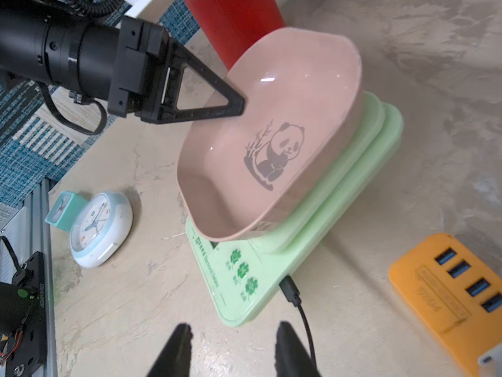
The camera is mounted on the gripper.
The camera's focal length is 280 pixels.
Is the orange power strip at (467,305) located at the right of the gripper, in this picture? yes
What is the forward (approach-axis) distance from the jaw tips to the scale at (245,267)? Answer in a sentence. The forward distance from the fingertips along the tool axis to the scale at (245,267) is 9.8 cm.
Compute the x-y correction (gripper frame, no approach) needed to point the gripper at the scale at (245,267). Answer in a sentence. In the tool frame, pointing the fingers straight at the scale at (245,267) calls for a shift of 0.7 cm right and 5.8 cm down.
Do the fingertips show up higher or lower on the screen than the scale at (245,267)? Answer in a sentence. The fingertips are lower in the 2D image.
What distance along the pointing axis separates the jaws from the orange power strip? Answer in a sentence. The gripper's remaining advance to be level with the orange power strip is 5.8 cm.
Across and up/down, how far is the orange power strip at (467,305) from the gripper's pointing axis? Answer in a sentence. The in-plane displacement from the gripper axis to the orange power strip at (467,305) amounts to 13.9 cm right and 4.9 cm down.
